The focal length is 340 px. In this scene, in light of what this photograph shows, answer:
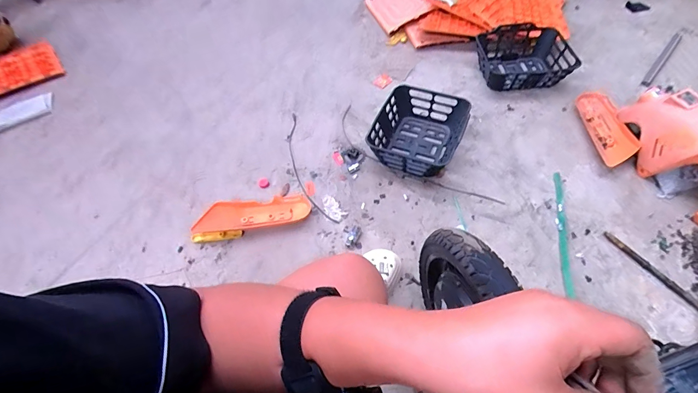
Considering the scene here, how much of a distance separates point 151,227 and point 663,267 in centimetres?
150.6

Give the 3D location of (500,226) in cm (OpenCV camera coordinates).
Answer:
(45.2, 9.0, 102.8)

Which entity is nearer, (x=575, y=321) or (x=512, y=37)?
(x=575, y=321)

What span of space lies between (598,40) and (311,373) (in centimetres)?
198.6

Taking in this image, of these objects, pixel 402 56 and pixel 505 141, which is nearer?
pixel 505 141

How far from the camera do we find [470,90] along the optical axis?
1.425 m

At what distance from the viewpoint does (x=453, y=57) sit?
1531 millimetres

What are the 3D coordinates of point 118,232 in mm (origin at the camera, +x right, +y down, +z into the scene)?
(-770, 122, 1152)

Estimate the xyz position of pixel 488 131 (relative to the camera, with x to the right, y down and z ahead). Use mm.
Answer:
(513, -238, 1265)

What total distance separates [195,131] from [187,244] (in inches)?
17.78

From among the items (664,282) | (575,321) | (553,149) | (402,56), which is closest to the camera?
(575,321)

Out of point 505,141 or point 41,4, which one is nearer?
point 505,141

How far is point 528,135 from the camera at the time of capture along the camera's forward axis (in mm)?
1257

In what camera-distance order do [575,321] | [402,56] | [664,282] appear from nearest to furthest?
[575,321], [664,282], [402,56]

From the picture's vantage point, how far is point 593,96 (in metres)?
1.322

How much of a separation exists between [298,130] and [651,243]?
45.48 inches

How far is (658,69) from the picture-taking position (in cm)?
141.4

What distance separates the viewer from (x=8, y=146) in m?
1.290

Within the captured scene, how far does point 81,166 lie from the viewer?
1.248m

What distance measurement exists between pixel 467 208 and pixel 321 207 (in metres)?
0.452

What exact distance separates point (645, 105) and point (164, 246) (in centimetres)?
157.6

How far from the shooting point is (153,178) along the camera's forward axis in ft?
3.900

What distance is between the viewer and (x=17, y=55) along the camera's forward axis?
1.414m
